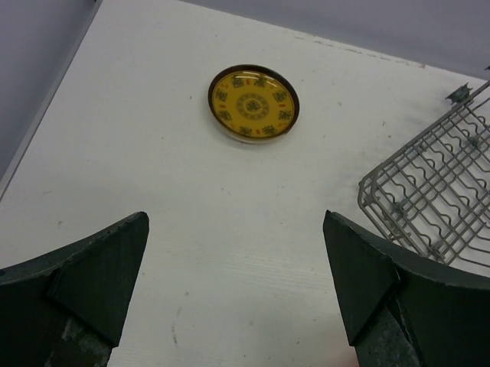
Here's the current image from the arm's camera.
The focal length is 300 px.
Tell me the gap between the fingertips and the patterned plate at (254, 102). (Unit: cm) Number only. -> 38.6
